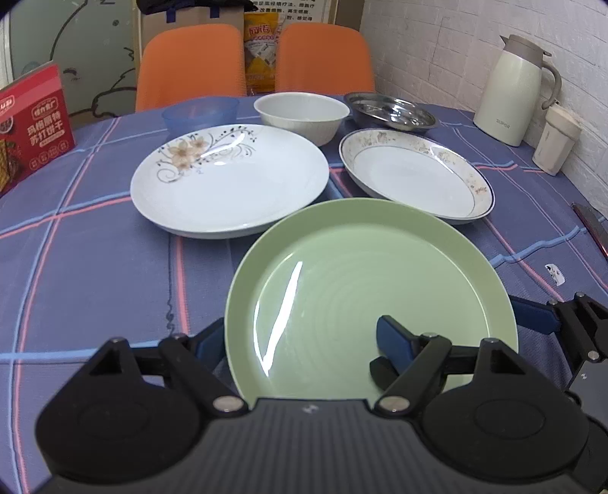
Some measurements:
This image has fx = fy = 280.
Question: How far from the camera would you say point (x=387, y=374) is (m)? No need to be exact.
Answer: 0.13

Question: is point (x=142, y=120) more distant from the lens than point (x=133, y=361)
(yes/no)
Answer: Yes.

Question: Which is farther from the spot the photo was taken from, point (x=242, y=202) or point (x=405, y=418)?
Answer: point (x=242, y=202)

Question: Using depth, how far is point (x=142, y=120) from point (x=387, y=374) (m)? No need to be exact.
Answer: 0.48

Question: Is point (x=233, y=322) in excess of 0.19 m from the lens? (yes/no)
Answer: No.

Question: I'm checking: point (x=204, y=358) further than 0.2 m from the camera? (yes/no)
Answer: No.

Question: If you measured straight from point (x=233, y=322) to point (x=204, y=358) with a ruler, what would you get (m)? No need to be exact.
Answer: 0.03

